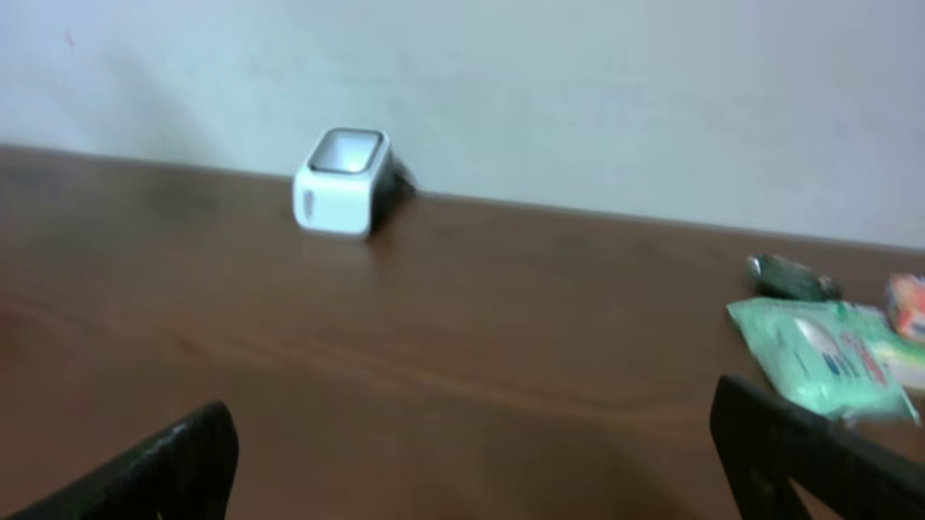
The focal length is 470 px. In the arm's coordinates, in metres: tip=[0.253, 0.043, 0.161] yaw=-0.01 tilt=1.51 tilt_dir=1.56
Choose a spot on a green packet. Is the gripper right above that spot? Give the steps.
Green packet: at (807, 338)
Going straight down, the gripper lands: below the picture
Offset right in the picture: about 0.263 m
Offset up in the picture: about 0.211 m
Picture right, in the arm's axes = (cos(yaw), sin(yaw)) = (cos(-0.01), sin(-0.01)) = (1.000, -0.010)
Picture up, in the arm's axes = (-sin(yaw), cos(yaw)) = (0.010, 1.000)
Move = offset right * picture right + offset up * picture up = 0.263 * (1.000, -0.010) + 0.211 * (0.010, 1.000) = (0.265, 0.208) m
Goal = tip + move = (0.253, 0.043) + (0.265, 0.208) = (0.518, 0.251) m
Distance to move = sqrt(0.265^2 + 0.208^2) = 0.337 m
Lined up (within 0.02 m)? 0.337 >= 0.02, so no
